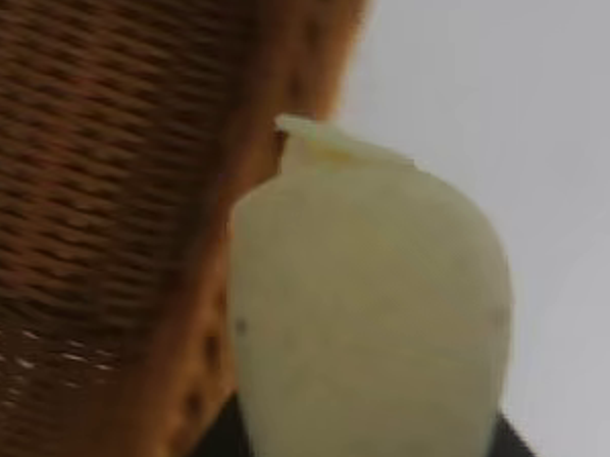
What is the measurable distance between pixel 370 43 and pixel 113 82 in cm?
7.4

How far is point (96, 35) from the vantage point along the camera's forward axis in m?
0.299

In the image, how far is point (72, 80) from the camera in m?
0.301

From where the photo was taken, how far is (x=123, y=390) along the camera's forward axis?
292 mm

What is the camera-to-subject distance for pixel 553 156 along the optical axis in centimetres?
29.3

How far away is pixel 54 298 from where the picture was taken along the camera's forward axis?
1.001ft

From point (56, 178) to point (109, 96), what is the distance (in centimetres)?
2.8

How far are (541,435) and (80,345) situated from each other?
0.435 ft

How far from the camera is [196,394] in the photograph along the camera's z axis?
0.784 feet

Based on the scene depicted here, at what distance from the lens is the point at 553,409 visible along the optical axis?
29.7cm

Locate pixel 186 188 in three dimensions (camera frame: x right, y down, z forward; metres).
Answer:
(-0.034, -0.011, 0.301)

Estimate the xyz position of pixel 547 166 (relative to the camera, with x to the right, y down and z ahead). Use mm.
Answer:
(69, -18, 293)

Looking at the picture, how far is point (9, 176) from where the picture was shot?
0.304 meters

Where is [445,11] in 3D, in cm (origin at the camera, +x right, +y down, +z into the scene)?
(4.0, -6.2, 29.3)

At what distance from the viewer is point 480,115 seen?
294 mm

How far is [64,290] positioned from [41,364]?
0.021 m

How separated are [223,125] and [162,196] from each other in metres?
0.027
